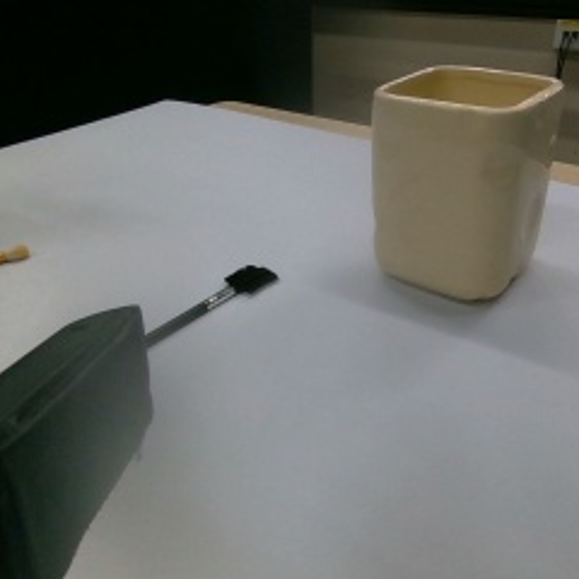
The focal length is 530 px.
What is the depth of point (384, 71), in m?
1.66
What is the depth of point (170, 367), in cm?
26.2
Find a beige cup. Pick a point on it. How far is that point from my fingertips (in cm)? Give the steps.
Where the fingertips would meet: at (392, 318), depth: about 11.2 cm
Beige cup: at (464, 119), depth: about 24.0 cm
Ahead = object depth - fingertip depth = 24.0 - 11.2 = 12.8 cm
Right of the fingertips: about 4.3 cm
Down from the fingertips: about -8.4 cm
Distance = sqrt(ahead^2 + right^2 + down^2) = sqrt(12.8^2 + 4.3^2 + (-8.4)^2) = 15.9 cm
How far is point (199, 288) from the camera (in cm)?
32.0
